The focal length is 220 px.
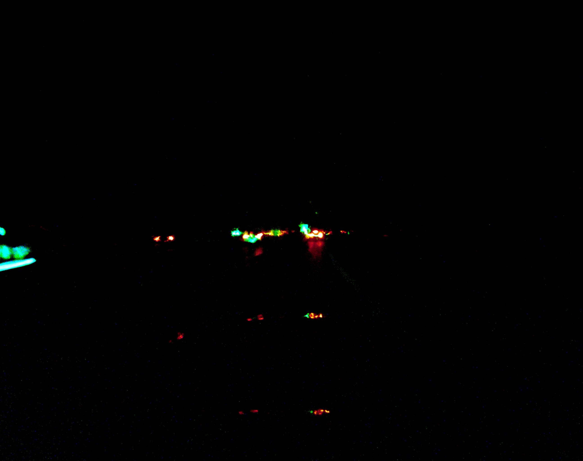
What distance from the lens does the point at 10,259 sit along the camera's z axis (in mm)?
11545

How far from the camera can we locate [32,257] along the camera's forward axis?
1259 centimetres

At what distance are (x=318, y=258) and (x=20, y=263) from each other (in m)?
15.6

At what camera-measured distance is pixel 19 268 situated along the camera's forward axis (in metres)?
9.46

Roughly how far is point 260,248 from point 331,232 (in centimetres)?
3831

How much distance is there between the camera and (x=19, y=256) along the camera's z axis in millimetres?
11970

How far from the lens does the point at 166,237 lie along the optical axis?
789 inches

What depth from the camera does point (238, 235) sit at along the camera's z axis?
2157cm

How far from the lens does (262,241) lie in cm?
2175

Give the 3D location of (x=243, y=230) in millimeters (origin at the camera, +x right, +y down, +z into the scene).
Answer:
(-5150, 97, 21529)

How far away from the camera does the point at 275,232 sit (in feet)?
181

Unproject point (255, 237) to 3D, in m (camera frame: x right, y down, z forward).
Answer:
(-3.97, 0.82, 21.59)

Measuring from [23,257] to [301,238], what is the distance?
59345 mm

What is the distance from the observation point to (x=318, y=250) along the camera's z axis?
54.3 ft

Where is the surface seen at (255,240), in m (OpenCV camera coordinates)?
(-3.92, 1.05, 21.53)
